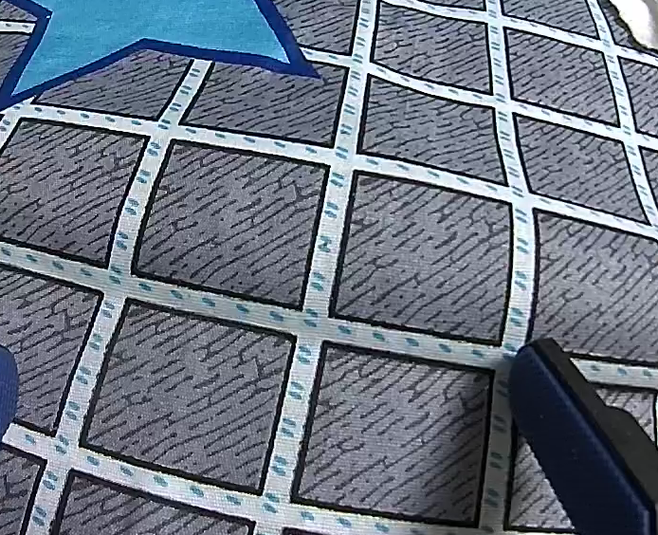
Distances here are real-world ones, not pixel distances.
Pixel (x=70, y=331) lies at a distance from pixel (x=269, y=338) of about 5 centimetres.
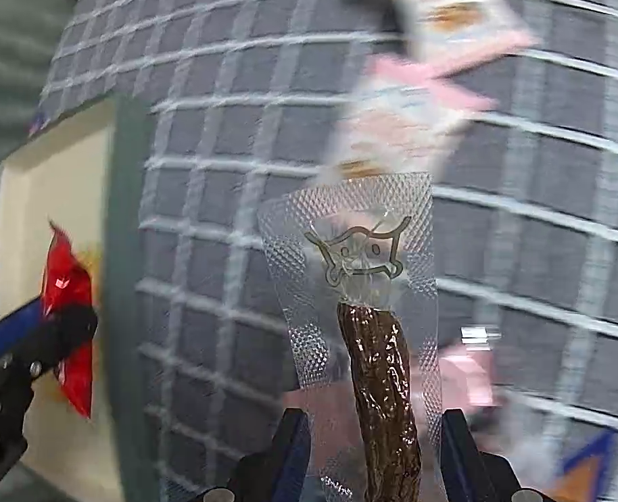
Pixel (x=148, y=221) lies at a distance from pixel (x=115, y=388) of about 13 centimetres.
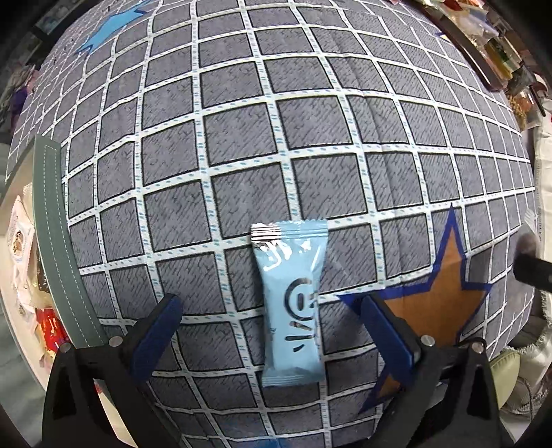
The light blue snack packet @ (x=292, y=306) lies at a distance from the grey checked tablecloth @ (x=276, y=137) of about 9 centimetres.
